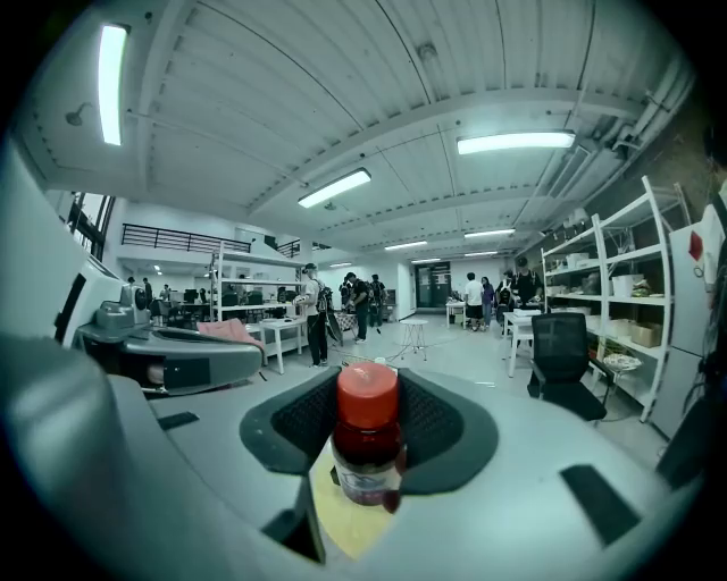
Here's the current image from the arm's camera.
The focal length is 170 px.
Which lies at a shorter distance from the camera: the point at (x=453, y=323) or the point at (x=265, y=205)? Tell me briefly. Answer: The point at (x=265, y=205), it seems.
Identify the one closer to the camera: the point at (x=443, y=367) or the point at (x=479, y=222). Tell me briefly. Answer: The point at (x=443, y=367), by the look of it.
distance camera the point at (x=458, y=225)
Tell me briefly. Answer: Its depth is about 13.0 ft.
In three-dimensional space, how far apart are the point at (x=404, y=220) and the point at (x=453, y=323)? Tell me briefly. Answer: Around 11.9 ft, point to point.
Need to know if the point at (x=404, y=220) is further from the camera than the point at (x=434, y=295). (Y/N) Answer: N
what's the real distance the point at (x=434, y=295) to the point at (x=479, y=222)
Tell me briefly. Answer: roughly 9.6 ft
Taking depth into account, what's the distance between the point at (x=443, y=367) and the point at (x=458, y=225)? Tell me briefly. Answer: About 11.3 ft, straight-line.
